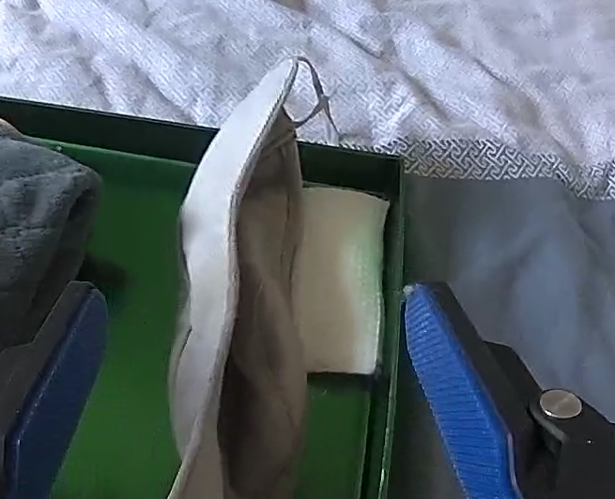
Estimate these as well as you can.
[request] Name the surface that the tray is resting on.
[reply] Patterned white and grey bedding
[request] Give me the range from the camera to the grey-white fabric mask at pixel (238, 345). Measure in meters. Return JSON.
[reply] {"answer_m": 0.231}
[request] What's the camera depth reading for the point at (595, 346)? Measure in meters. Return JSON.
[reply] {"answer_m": 0.291}
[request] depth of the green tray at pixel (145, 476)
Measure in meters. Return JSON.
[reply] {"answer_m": 0.240}
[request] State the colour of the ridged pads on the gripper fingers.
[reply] The ridged pads on the gripper fingers are blue.
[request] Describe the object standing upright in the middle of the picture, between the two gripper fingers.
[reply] It is a curved off-white and beige fabric item with a thin loop at its top, possibly a fabric mask.
